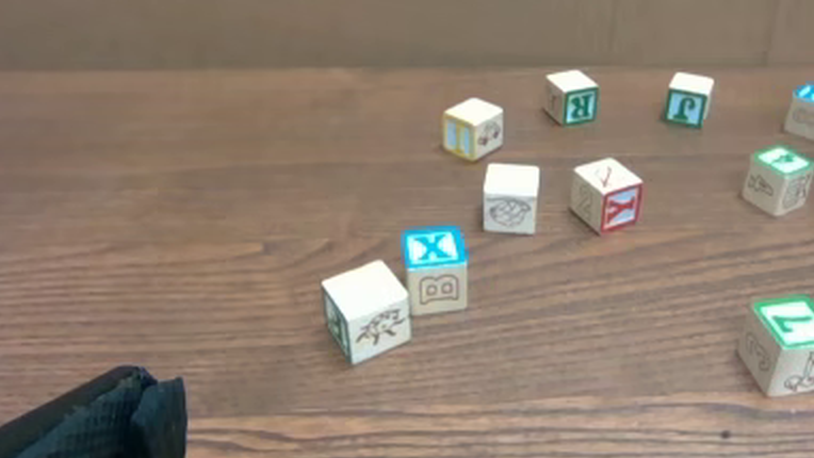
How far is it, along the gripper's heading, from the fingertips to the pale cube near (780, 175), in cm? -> 30.1
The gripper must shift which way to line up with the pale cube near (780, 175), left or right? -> right
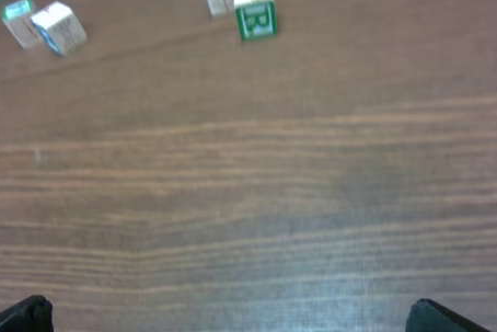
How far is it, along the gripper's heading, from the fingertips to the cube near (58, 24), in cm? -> 27.0
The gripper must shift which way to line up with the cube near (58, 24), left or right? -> left
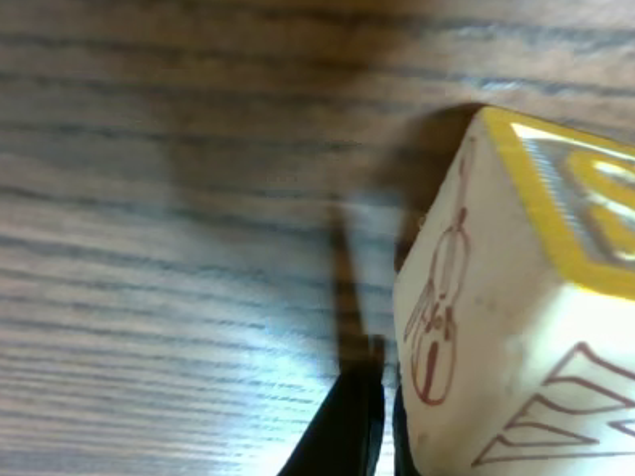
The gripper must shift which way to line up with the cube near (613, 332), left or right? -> right
